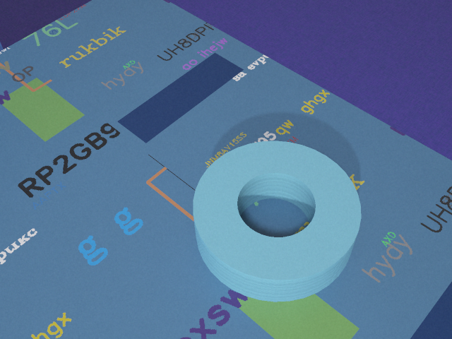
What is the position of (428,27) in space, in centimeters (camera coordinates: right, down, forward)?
(64.2, -45.1, 167.5)

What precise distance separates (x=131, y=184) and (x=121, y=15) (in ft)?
0.44

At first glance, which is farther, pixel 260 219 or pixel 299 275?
pixel 260 219

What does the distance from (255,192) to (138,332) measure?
77 millimetres

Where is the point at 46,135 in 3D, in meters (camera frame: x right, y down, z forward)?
(-0.091, -0.017, 0.268)

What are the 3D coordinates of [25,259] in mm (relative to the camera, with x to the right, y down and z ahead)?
(-85, 38, 224)

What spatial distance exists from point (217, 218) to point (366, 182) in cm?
7.7

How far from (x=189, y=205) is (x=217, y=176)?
2.3 centimetres

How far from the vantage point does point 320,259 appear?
200mm

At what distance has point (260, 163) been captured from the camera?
229 mm

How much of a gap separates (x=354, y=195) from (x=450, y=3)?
1771mm

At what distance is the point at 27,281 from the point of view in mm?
218

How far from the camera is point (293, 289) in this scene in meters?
0.20

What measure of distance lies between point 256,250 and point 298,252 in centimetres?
1.6

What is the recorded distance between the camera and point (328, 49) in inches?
63.71

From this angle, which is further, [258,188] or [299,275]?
[258,188]

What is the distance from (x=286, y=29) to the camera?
1.68 m

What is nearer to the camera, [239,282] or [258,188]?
[239,282]

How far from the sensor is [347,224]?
20.9 cm

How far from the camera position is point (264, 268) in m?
0.20

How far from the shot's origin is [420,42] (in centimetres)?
163.0
